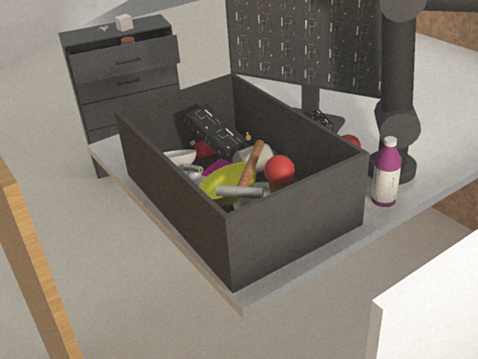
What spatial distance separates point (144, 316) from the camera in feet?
7.511

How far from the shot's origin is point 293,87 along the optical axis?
80.62 inches

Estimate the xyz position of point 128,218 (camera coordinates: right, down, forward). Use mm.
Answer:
(-599, 212, 2852)

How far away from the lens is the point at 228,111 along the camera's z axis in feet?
5.604

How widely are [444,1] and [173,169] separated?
0.740 metres

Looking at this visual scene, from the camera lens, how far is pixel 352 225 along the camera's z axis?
1.341 meters

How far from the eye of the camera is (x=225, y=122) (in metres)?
1.549

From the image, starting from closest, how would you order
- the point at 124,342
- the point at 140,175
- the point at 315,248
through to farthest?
1. the point at 315,248
2. the point at 140,175
3. the point at 124,342

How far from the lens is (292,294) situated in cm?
234.2

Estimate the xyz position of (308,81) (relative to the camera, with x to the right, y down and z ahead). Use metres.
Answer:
(0.224, -0.315, 1.709)

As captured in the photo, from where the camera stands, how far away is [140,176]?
4.964 ft

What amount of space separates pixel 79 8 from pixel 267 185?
4729 millimetres

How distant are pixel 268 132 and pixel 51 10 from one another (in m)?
4.289

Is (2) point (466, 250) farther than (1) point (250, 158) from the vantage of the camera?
No

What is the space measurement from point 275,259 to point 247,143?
1.911ft

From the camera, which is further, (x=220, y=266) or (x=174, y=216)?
(x=174, y=216)

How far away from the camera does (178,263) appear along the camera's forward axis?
2.545 meters
